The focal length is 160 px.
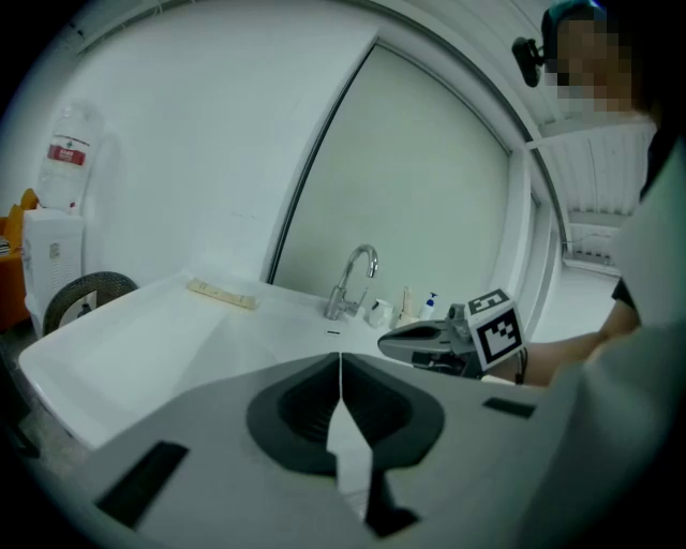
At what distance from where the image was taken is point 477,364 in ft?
0.472

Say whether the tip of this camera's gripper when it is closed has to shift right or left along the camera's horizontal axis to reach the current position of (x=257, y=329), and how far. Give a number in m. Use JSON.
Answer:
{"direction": "left", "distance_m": 0.213}

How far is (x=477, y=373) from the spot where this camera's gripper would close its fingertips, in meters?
0.173

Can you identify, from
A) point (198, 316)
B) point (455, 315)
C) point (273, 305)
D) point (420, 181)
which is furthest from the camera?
point (420, 181)

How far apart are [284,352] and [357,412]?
303 mm

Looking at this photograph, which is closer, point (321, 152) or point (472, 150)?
point (321, 152)

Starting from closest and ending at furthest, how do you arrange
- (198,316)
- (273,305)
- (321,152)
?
(198,316) → (273,305) → (321,152)

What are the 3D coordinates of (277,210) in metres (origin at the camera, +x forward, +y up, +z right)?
(0.460, 0.197, -0.202)

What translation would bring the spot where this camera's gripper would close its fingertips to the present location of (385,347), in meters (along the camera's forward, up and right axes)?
(0.106, -0.052, 0.053)

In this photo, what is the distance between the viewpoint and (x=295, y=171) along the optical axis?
1.518ft

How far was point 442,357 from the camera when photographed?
0.558 ft

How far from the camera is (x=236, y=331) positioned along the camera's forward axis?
31.2cm

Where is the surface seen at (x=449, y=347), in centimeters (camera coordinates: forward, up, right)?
(16.5, -8.9, 13.0)

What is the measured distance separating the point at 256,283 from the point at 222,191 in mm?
315

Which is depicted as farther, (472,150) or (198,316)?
(472,150)

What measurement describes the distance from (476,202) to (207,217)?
1.474 meters

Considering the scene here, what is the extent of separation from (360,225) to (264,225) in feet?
1.338

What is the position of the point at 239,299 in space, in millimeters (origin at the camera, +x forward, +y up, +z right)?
(400, -70, -285)

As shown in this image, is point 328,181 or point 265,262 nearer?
point 265,262

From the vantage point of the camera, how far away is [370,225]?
71.2cm

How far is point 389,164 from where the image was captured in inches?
26.71

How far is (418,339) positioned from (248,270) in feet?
1.632

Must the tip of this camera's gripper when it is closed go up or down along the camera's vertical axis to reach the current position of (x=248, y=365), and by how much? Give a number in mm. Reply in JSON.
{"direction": "down", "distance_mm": 114}

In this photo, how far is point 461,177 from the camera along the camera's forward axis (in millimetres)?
811

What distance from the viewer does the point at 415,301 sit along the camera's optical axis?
0.869 m

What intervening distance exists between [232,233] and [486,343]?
0.618 m

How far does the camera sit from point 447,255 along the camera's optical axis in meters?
0.877
